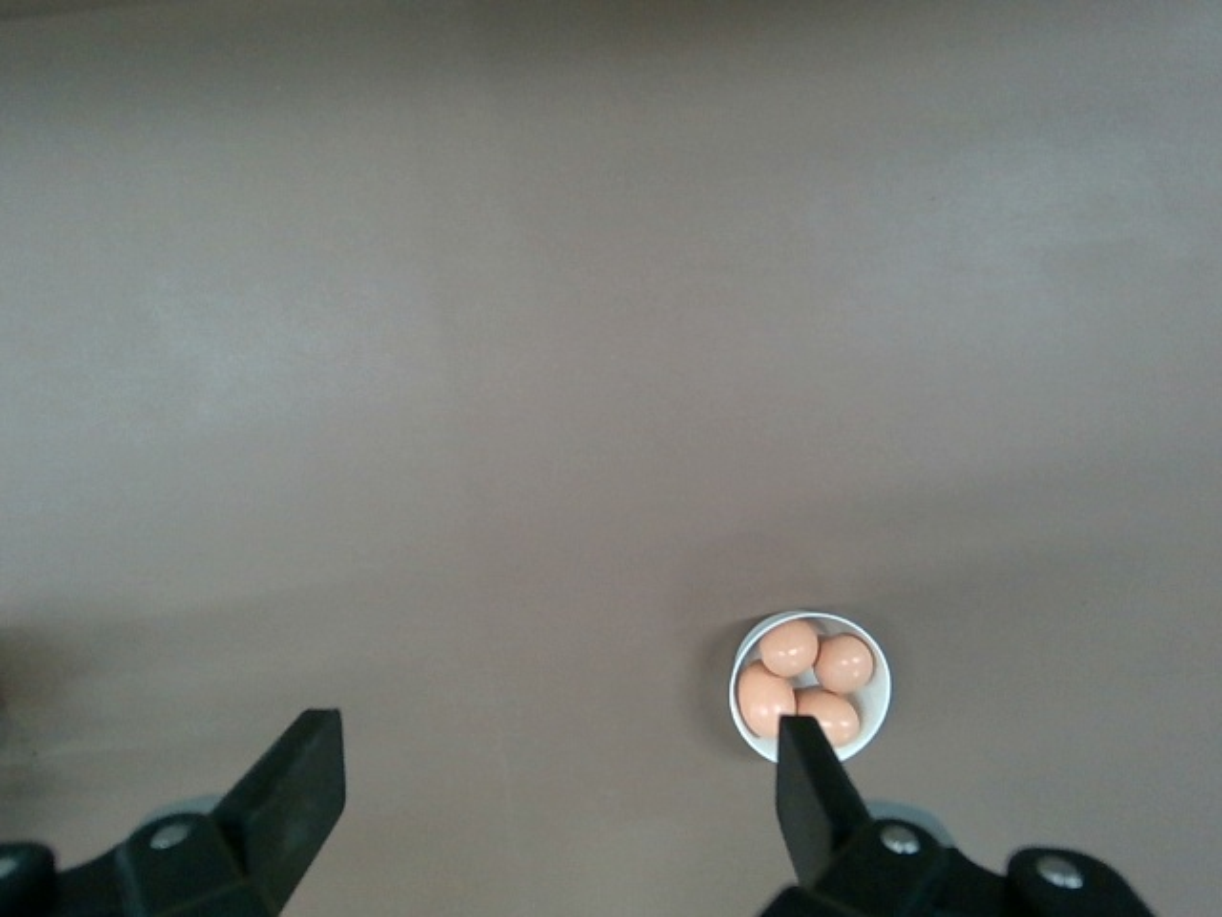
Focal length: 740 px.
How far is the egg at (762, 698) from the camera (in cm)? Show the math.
True size ≈ 3.9 cm
Opposite edges: (745, 721), (777, 679)
Size in the image = sqrt((777 - 745)^2 + (721 - 679)^2) = 53 px
Distance from the camera = focal length * true size / size in the image = 740 * 3.9 / 53 = 54.5 cm
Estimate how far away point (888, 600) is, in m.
0.572
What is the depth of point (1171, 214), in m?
0.545
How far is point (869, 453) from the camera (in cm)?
56.0
